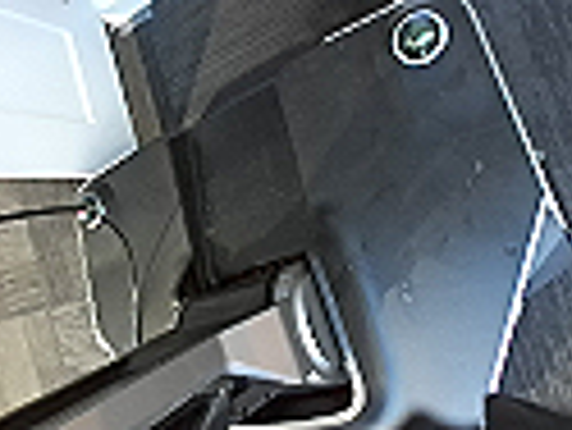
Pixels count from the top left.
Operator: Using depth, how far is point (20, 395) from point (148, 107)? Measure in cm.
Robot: They're about 102.1 cm apart.
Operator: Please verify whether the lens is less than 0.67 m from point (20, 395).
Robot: no
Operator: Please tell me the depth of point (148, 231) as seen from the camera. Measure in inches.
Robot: It's roughly 24.0 in from the lens.
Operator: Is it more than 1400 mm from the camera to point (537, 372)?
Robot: no
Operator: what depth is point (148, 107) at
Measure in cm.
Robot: Around 95.0 cm.
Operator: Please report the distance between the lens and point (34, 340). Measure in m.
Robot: It's roughly 1.199 m from the lens.
